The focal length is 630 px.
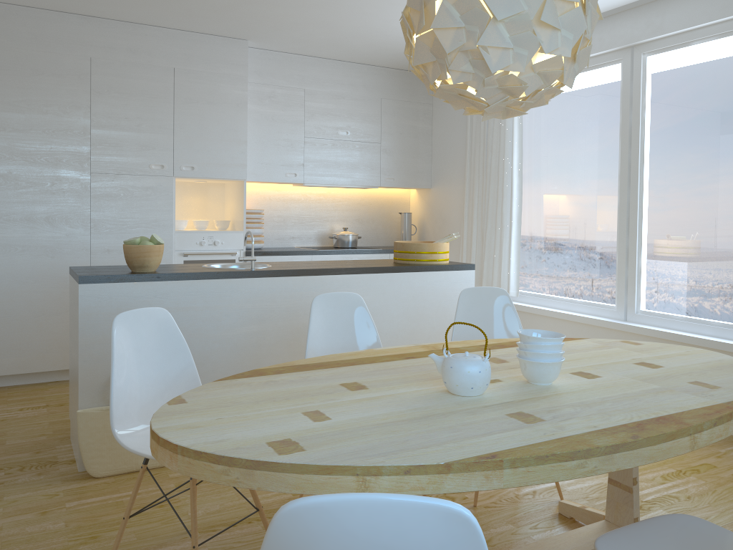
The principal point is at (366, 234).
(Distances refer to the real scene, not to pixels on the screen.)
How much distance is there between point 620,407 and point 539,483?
19.6 inches

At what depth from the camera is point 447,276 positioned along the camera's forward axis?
4.09 meters

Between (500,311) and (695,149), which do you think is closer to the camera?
(500,311)

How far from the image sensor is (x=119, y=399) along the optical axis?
7.12 ft

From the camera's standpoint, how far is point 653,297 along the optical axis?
429 cm

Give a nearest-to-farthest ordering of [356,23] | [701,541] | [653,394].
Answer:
1. [701,541]
2. [653,394]
3. [356,23]

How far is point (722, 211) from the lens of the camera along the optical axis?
388cm

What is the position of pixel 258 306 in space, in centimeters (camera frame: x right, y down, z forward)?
(-59, 39, 348)

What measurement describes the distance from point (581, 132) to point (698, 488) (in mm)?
2716

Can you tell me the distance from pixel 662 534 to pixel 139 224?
13.8ft

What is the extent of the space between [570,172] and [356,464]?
4056mm

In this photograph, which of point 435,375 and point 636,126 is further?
point 636,126

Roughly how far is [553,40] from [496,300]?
1.68 m

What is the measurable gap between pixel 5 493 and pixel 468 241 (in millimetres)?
4051

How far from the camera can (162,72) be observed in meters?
4.93

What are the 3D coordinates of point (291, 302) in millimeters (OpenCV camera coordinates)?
(-422, 381, 3572)

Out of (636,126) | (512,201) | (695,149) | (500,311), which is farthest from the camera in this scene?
(512,201)

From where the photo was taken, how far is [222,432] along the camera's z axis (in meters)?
1.52

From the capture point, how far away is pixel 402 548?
804 millimetres

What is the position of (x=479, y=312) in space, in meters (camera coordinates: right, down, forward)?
(0.58, 0.40, 3.24)

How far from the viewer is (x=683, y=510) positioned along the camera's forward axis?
2739 mm

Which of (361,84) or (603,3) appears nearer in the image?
(603,3)

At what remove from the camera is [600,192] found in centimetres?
469
